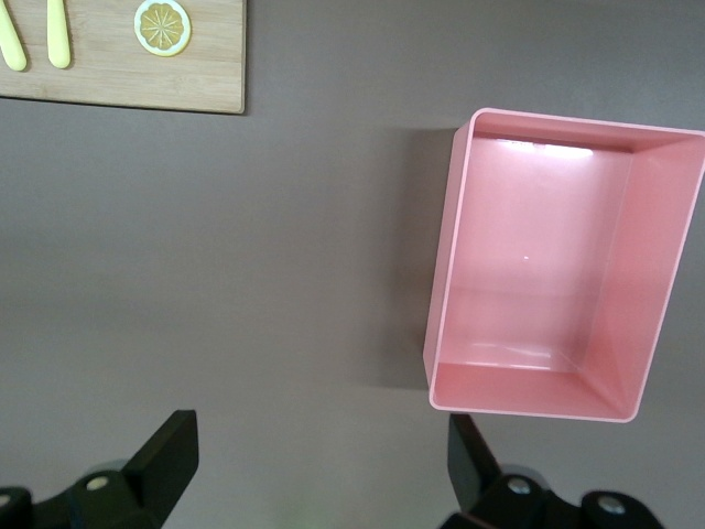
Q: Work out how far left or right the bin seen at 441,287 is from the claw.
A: right by 10.8 cm
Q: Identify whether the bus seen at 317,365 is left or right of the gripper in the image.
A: no bus in view
